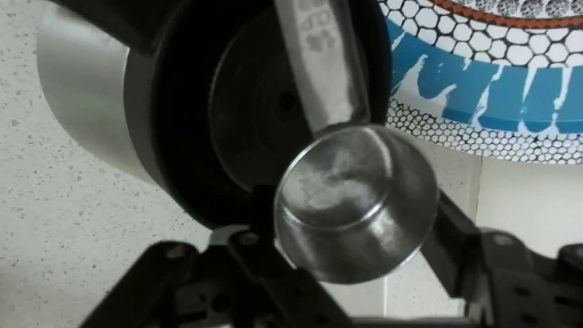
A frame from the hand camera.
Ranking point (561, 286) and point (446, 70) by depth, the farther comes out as point (446, 70).
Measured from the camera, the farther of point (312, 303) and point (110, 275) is point (110, 275).
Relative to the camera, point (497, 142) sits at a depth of 32 centimeters.
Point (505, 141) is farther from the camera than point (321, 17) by 18 centimeters.
